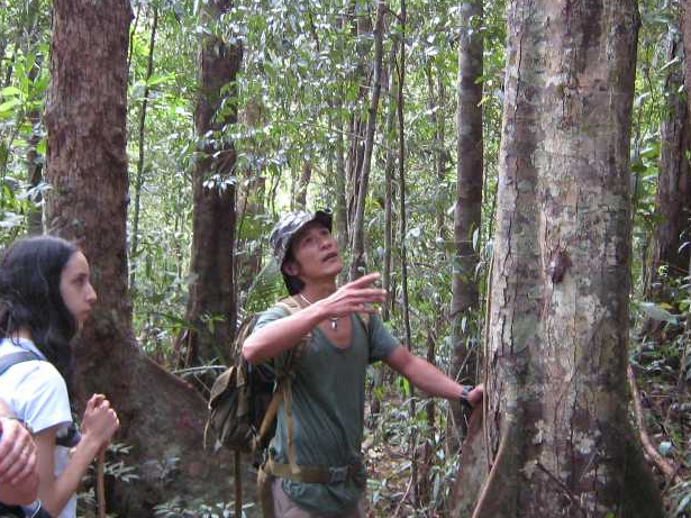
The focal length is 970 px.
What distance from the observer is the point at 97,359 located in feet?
20.9

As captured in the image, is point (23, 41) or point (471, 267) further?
point (23, 41)

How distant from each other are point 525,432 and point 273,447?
1.14 m

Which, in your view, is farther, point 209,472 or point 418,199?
point 418,199

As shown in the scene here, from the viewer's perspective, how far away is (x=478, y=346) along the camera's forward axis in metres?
5.59

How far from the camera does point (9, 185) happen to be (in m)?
7.24

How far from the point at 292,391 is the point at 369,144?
5.61ft

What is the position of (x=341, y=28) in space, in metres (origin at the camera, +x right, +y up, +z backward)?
(-0.03, 1.57, -6.54)

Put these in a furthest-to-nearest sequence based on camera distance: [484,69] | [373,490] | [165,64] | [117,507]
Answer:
[165,64] → [484,69] → [117,507] → [373,490]

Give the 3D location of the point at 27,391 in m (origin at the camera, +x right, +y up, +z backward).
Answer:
(-0.95, -0.39, -3.01)

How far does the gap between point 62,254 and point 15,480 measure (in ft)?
3.37

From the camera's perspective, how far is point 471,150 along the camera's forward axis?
6.87 meters

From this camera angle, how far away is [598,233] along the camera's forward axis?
338cm

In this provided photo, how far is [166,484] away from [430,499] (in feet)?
7.41

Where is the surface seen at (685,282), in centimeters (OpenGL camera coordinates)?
(213, -15, -601)

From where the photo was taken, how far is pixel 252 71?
7597 mm

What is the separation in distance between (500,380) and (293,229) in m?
1.11

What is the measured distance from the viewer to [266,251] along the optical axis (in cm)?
1020

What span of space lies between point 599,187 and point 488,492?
114cm

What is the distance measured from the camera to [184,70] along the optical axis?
40.3 feet

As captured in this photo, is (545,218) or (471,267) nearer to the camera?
(545,218)

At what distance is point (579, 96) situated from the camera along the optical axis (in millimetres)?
3366

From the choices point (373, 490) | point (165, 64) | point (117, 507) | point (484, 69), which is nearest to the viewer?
point (373, 490)
